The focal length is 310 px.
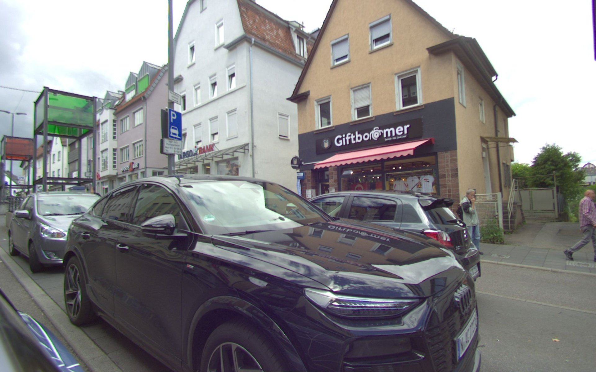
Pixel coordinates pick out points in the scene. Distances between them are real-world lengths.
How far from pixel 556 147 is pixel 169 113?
26.1 meters

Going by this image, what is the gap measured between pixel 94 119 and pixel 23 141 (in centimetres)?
1523

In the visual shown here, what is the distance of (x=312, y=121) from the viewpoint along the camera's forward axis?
15058 mm

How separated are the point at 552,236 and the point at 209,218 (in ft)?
39.6

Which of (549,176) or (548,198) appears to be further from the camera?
(549,176)

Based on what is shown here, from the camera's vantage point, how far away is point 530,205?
58.2 feet

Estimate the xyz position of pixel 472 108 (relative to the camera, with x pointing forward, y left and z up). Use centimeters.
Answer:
(1290, -747, 309)

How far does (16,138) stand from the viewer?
23044mm

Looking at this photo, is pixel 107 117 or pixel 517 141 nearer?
pixel 517 141

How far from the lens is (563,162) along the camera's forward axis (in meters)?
21.4

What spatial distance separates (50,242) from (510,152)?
23.5 meters

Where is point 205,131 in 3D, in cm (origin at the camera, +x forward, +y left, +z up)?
(2117, 604, 354)

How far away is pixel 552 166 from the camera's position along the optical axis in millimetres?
21053

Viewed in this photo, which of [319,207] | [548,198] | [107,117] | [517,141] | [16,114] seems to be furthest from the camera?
[107,117]

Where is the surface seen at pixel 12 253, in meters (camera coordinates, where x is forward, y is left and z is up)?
(7.22, 6.54, -1.55)

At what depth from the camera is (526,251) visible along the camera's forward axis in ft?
27.7

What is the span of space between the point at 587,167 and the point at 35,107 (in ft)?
119

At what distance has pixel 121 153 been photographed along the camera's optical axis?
3239 centimetres

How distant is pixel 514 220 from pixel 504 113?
1011 cm

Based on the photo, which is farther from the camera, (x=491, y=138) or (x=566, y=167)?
(x=566, y=167)

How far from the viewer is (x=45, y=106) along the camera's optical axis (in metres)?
12.3

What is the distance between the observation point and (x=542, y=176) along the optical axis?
21.2 metres

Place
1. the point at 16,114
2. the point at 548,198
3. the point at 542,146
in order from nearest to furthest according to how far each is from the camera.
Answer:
the point at 548,198
the point at 542,146
the point at 16,114
